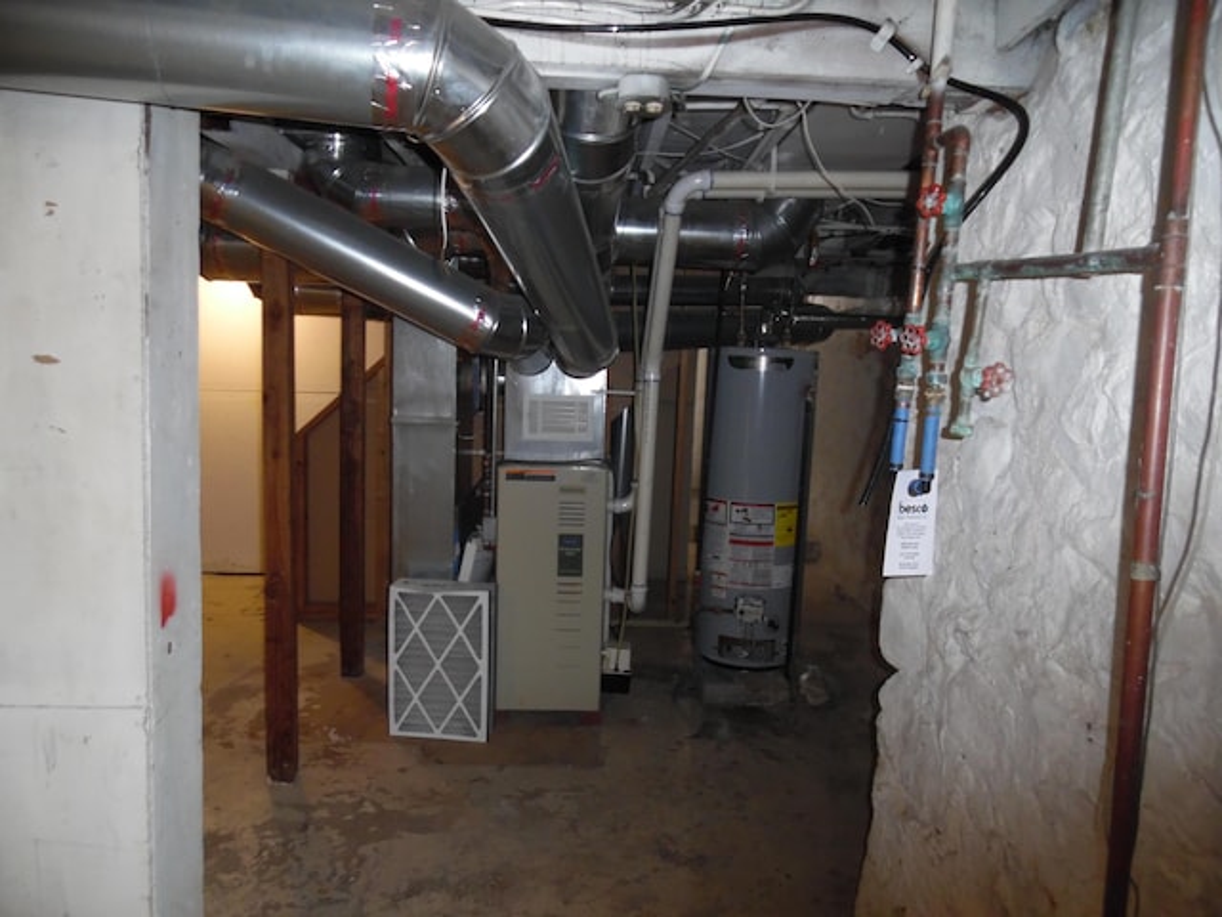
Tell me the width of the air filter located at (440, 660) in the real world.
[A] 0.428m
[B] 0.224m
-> [A]
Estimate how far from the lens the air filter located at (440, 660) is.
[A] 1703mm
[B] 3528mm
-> [B]
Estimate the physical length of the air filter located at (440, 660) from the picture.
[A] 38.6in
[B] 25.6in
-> [B]
